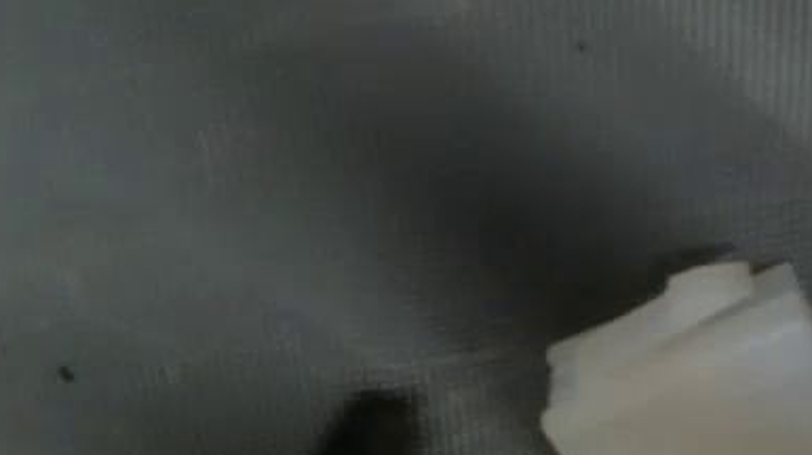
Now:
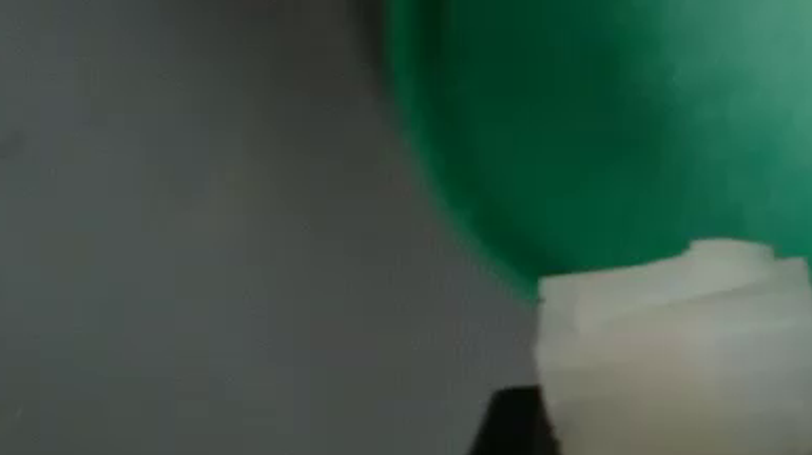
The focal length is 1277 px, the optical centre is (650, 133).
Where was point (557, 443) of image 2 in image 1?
on the gripper
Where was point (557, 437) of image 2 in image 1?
on the gripper
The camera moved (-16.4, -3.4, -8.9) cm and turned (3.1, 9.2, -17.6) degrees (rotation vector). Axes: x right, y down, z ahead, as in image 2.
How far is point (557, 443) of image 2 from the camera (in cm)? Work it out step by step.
In image 1: it moves with the camera, so can't triangulate
Depth by eye ≈ 10.3 cm
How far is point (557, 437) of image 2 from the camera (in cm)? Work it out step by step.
In image 1: it moves with the camera, so can't triangulate
Depth by eye ≈ 10.4 cm
